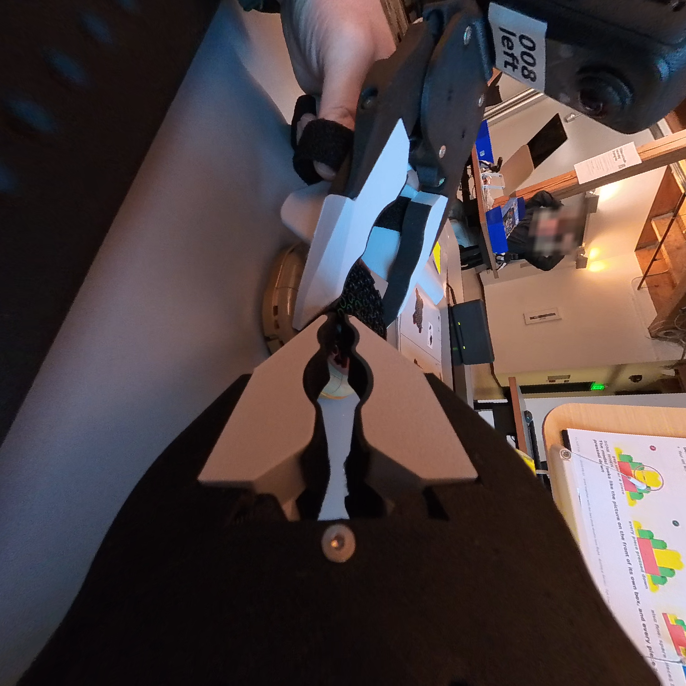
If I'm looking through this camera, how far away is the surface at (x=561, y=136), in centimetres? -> Approximately 185.1cm
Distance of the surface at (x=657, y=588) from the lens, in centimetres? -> Approximately 33.0cm
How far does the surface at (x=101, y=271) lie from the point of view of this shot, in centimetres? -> Approximately 9.8cm
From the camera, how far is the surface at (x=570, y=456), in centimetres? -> Approximately 38.7cm
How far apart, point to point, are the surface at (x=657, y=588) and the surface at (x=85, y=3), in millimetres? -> Approximately 632mm
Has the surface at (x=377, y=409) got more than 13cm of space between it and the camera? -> No
